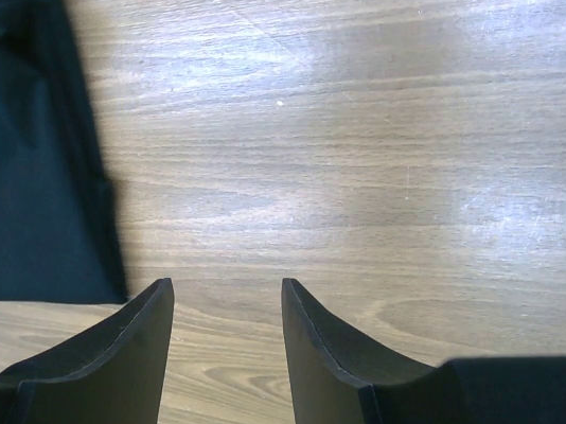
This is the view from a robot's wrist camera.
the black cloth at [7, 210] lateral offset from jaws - left by 6.6 inches
